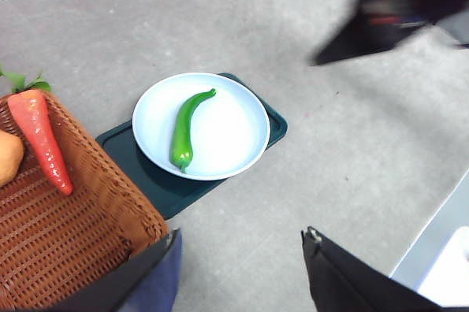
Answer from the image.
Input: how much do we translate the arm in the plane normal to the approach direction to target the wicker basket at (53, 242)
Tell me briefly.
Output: Shift it 22 centimetres left and 16 centimetres down.
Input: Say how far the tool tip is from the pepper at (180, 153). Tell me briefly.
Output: The pepper at (180, 153) is 37 centimetres away.
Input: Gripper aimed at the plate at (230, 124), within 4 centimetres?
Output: No
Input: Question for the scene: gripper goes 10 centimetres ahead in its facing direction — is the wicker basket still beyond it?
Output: Yes
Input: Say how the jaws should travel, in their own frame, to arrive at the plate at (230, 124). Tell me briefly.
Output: Shift 2 centimetres left, 6 centimetres down and 44 centimetres forward.
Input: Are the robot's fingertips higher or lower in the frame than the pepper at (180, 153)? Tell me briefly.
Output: The robot's fingertips are lower in the frame.
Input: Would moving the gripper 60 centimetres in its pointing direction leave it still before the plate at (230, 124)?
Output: No
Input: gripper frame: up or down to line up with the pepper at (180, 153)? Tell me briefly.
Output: It's down in the gripper's frame.
